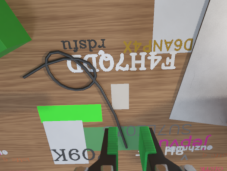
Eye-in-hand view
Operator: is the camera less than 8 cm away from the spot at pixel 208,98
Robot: Nope
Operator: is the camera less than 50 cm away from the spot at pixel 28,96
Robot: Yep
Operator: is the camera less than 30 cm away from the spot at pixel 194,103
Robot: Yep
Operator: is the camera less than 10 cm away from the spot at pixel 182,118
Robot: Nope
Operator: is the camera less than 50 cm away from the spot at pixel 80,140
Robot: Yep
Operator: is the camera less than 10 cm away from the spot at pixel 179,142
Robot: Nope
